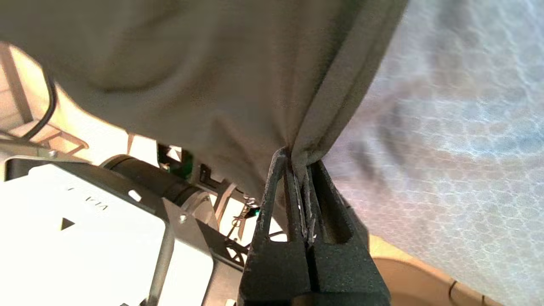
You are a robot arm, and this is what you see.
Prompt: depth from camera for the spot at <109, 265>
Report lengths in centimeters.
Response: 28.3 cm

Prompt: How much farther off is the spot at <126, 247> than the spot at <258, 148>, in centimeters?
Response: 13.5 cm

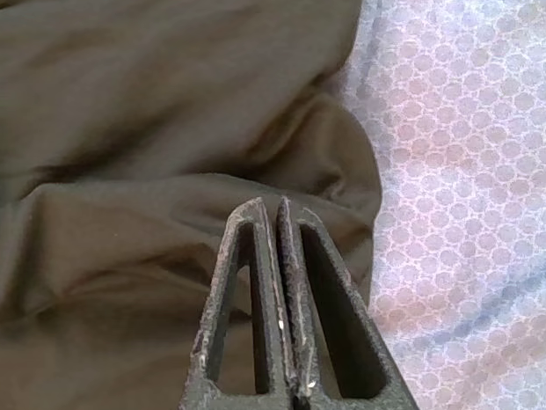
Prompt: depth from camera for the spot at <251, 110>
Report lengths in centimeters.
Response: 20.8 cm

